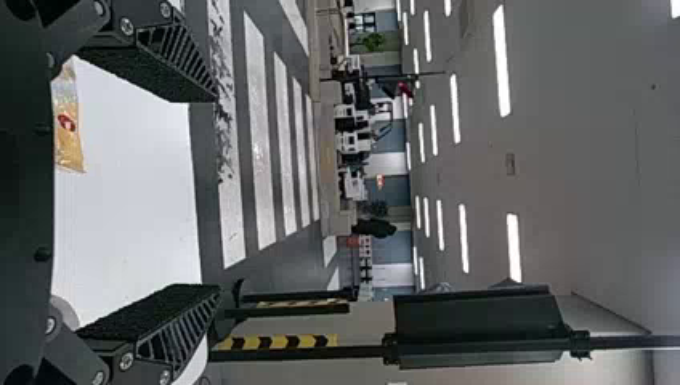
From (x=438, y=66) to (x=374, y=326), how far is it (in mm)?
6630

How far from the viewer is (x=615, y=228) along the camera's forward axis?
231.8 centimetres

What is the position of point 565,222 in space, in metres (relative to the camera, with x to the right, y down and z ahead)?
(1.867, 0.265, 2.939)

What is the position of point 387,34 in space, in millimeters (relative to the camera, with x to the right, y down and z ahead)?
(1432, -5371, 11906)

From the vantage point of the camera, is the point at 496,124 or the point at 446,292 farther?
the point at 496,124

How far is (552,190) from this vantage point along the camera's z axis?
10.211 feet

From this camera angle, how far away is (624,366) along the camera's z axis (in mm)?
2107

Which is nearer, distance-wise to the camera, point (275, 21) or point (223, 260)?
point (223, 260)

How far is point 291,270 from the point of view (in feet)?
14.35

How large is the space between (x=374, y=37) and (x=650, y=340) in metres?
12.08

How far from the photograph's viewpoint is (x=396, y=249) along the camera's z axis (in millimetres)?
13062

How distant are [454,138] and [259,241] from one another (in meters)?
4.70

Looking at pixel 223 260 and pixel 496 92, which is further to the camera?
pixel 496 92

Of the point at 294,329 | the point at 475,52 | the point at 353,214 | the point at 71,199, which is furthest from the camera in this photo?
the point at 353,214

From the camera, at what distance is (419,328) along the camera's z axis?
5.098ft

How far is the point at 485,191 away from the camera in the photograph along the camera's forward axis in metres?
5.08

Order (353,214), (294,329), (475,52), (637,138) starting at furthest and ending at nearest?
1. (353,214)
2. (475,52)
3. (294,329)
4. (637,138)

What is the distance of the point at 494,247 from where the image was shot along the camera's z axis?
4781mm

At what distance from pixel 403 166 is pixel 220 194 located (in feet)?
34.01

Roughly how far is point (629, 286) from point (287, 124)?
12.566 feet

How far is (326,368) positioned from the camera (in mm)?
2306

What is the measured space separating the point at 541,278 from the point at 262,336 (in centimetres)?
269.6

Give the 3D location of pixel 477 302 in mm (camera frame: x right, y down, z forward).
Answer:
(594, 504, 1568)
